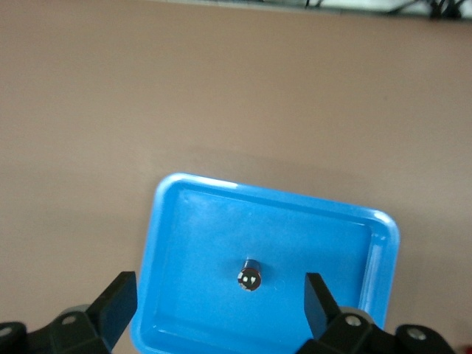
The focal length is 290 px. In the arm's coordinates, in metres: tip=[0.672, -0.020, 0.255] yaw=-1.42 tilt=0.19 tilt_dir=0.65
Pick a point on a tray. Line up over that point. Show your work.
Tray: at (192, 236)
Spot straight below the gripper: (247, 235)
Gap right in the image ≈ -0.082 m
Gap up in the image ≈ 0.000 m
Image right, in the arm's axes = (cos(yaw), sin(yaw)) = (cos(-1.42), sin(-1.42)) = (0.150, -0.989)
Image up, in the arm's axes = (-sin(yaw), cos(yaw)) = (0.989, 0.150)
Move = gap right * image right + gap up * image up = -0.082 * (0.150, -0.989) + 0.000 * (0.989, 0.150) = (-0.012, 0.081) m
Target = tip + move = (0.672, -0.020) + (-0.012, 0.081) = (0.660, 0.061) m
Length of the move = sqrt((-0.012)^2 + 0.081^2) = 0.082 m
Lined up before the move (within 0.02 m)? 0.082 >= 0.02, so no
